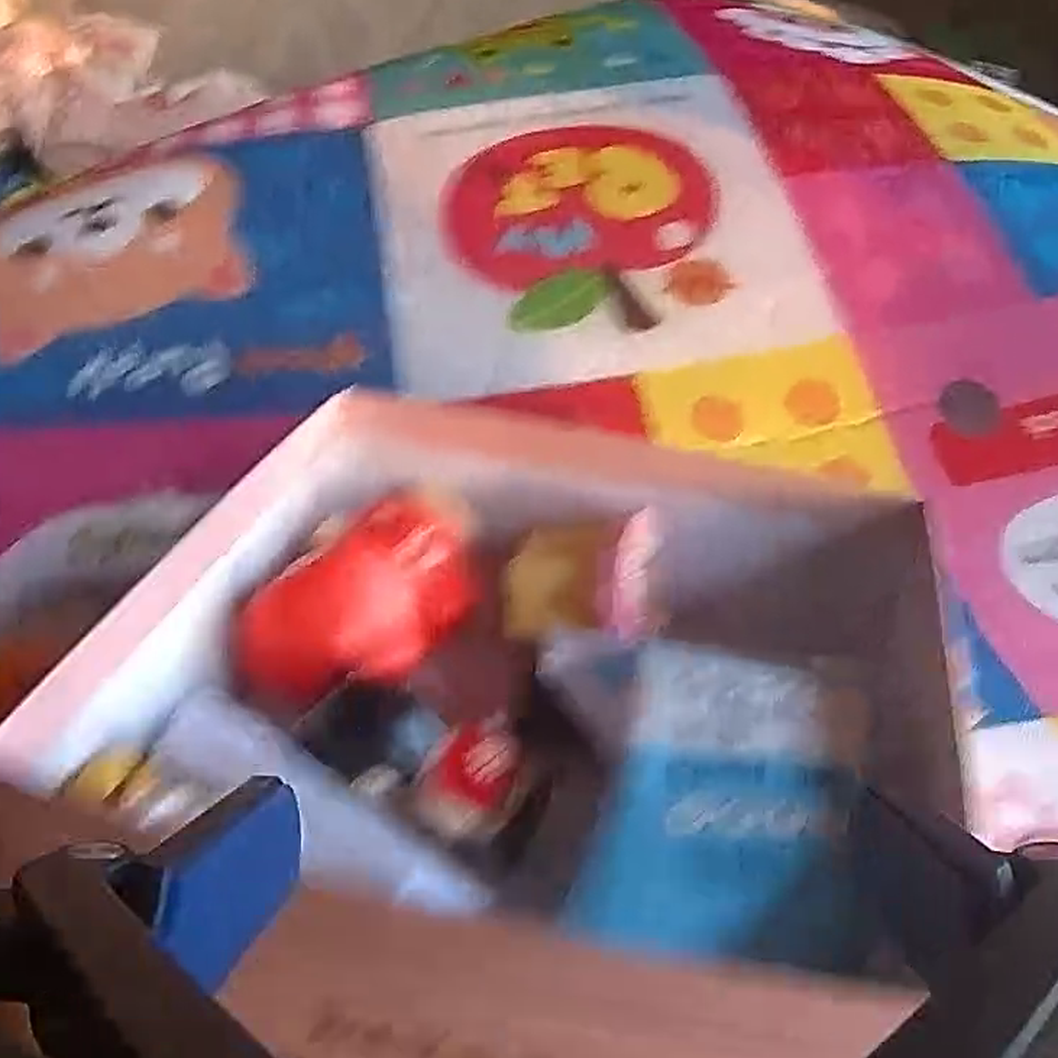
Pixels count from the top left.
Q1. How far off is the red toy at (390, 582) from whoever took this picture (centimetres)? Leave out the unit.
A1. 29.3

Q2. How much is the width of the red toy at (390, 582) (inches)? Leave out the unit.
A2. 1.7

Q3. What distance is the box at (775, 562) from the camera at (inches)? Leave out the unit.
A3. 13.0

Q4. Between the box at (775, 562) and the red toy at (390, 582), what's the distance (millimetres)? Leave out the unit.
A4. 119

